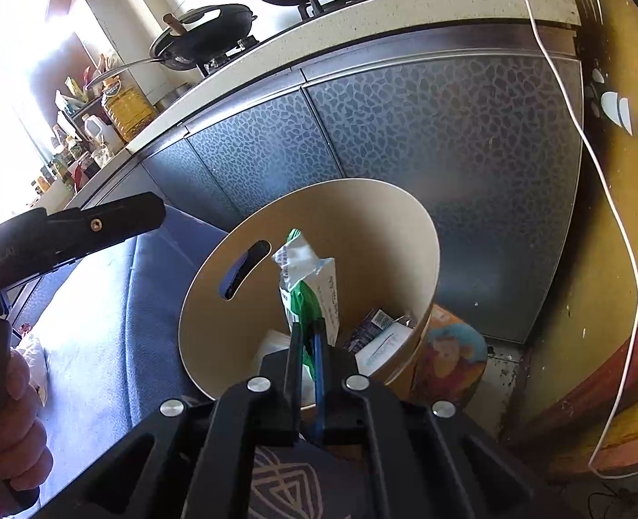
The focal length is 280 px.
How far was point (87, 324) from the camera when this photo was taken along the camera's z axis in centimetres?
19.2

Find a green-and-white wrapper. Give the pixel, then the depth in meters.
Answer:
(310,279), 0.131 meters

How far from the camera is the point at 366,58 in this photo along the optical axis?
26.7 centimetres

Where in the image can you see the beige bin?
(215,329)

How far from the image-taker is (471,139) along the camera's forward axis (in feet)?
0.922

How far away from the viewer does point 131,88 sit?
31.08 inches

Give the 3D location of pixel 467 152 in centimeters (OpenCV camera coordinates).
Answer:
(19.0, -13.5, 29.7)

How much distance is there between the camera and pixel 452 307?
564mm

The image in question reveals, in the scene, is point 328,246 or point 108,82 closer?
point 328,246

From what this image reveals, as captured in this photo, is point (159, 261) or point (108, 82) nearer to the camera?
point (159, 261)

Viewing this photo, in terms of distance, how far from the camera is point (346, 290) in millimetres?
326

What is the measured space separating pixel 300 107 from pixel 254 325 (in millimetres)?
316

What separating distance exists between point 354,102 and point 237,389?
14.24 inches

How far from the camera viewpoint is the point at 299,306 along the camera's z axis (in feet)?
0.407

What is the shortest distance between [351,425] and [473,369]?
294mm

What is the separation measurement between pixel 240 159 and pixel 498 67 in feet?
1.641

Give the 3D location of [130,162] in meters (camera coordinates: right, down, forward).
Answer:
(-0.655, -0.339, 0.762)

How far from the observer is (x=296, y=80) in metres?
0.337

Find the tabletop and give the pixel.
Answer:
(396, 12)

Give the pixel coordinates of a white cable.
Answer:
[597, 165]

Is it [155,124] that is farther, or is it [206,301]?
[155,124]
